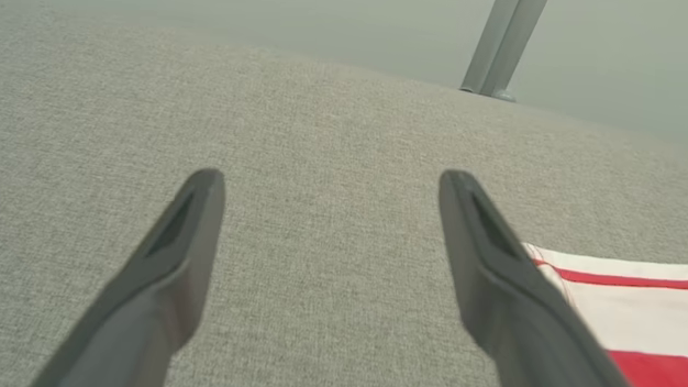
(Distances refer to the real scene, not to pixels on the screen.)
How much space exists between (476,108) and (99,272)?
11.83 inches

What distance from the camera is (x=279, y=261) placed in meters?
0.236

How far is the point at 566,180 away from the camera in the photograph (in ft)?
1.143

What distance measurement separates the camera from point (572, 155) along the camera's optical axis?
38.2cm

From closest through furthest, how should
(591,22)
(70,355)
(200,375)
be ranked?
1. (70,355)
2. (200,375)
3. (591,22)

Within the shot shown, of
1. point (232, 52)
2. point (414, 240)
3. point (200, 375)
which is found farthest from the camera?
point (232, 52)

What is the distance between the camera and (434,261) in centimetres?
26.0

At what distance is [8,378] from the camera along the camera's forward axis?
170 millimetres

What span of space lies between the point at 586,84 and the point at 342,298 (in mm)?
634

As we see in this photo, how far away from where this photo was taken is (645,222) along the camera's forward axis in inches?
13.13

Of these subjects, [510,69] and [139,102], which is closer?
[139,102]

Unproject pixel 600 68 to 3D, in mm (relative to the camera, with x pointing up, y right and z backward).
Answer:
(167, 343, -720)

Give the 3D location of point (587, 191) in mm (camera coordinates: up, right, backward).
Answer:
(1, 154, -346)

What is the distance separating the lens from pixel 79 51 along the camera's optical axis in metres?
0.331

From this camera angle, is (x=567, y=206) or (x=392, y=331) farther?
(x=567, y=206)

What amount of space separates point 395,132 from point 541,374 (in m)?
0.281

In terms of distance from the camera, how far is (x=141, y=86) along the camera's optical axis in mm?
315

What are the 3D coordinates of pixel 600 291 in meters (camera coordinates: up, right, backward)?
(-0.048, 0.126, -0.271)

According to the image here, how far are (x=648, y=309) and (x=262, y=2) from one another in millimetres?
547

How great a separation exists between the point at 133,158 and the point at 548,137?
28.8 cm

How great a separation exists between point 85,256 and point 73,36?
0.200 metres

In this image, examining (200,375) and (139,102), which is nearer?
(200,375)

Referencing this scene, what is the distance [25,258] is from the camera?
20.4 cm
